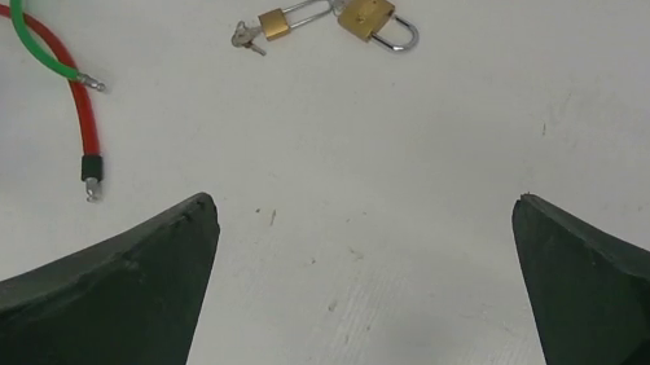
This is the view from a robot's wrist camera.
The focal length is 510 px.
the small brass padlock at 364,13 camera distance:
20.3 inches
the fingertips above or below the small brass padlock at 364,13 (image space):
below
